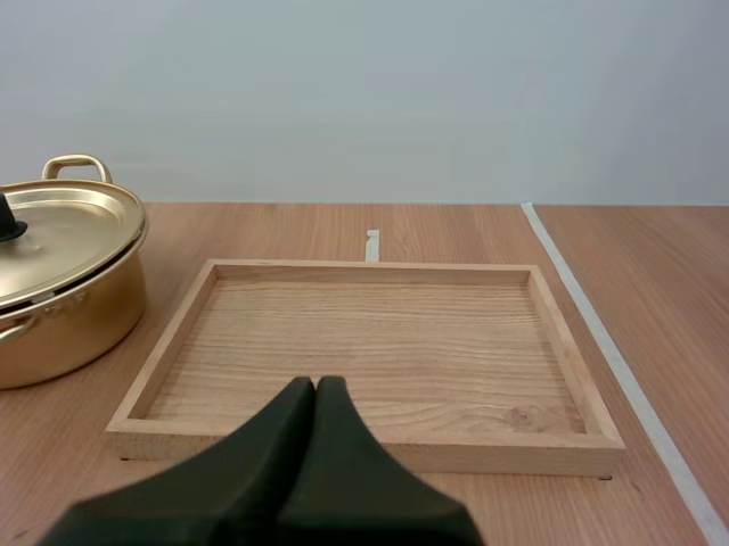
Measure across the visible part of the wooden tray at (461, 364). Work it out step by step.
Real size ≈ 25.9 cm
Edge pixels: (148, 360), (588, 371)
Size in the image = √((588 − 148)² + (371 − 360)²) = 440 px
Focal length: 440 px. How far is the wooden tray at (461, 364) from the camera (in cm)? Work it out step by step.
Distance = focal length × real size / size in the image = 440 × 25.9 / 440 = 25.9 cm
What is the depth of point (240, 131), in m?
0.438
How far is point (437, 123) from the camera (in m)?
0.427
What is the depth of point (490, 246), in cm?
40.8
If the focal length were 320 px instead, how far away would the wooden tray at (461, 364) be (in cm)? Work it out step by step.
Distance = focal length × real size / size in the image = 320 × 25.9 / 440 = 18.8 cm
